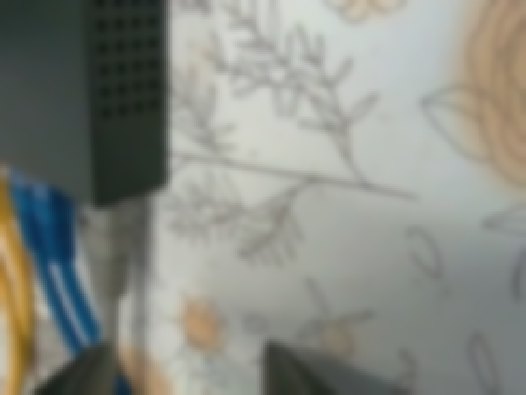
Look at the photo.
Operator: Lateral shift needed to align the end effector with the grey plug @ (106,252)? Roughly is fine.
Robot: 2 cm left
